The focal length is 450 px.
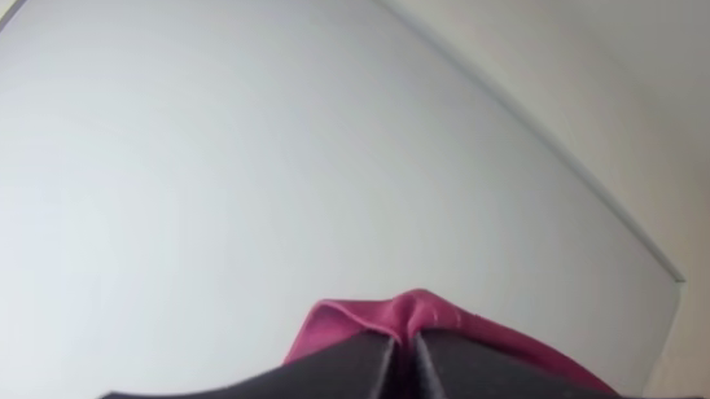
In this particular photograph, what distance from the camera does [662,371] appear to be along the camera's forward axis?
1.075 meters

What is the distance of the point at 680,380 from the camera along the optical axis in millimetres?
1107

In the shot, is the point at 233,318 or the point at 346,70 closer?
the point at 233,318

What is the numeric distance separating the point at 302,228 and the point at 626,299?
0.912 meters

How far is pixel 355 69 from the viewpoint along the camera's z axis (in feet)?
2.968

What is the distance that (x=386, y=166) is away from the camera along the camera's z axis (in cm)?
89.7

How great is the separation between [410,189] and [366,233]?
133mm

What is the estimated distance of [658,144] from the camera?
1.132 metres

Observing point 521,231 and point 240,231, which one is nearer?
point 240,231

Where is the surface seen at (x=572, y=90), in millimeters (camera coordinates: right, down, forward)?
(548, -287, 1024)

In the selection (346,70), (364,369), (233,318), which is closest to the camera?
(364,369)

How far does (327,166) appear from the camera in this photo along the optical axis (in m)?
0.860

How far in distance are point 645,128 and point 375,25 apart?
85.5cm

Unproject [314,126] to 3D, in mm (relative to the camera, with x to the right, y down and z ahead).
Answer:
(-81, -143, 863)

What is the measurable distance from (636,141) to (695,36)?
383 millimetres

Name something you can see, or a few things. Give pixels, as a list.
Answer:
- shirt (420,311)

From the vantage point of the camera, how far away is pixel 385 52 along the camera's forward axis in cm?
93.0

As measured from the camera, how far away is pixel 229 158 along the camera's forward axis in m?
0.805
